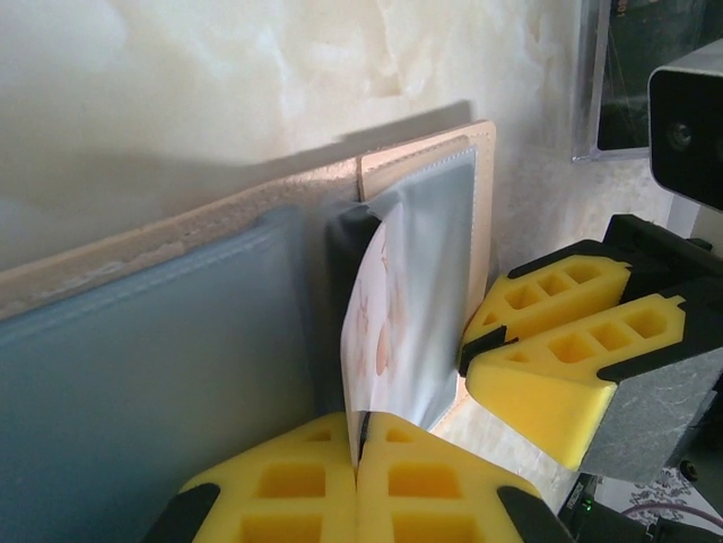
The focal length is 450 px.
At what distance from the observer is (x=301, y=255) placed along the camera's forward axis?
8.9 centimetres

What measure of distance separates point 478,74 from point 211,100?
0.301 ft

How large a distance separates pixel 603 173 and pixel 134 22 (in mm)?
280

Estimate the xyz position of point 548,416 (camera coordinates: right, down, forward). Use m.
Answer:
(0.056, 0.041, 0.127)

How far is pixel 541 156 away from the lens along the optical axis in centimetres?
18.5

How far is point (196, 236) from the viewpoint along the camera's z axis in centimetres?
7.5

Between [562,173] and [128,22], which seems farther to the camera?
[562,173]

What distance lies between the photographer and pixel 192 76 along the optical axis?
6.8cm

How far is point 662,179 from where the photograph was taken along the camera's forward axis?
14.9 centimetres

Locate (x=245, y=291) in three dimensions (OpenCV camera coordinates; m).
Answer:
(-0.018, 0.003, 0.075)

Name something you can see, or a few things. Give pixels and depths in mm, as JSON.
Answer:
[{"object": "white credit card", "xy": [379, 334], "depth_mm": 102}]

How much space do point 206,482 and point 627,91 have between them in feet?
0.737

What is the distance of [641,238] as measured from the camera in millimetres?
165

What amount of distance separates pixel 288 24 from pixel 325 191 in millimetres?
32

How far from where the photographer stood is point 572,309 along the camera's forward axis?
14.7 centimetres

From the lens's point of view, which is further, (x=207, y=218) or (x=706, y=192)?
(x=706, y=192)

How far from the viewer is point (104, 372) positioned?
6.0cm

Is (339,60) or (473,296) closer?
(339,60)
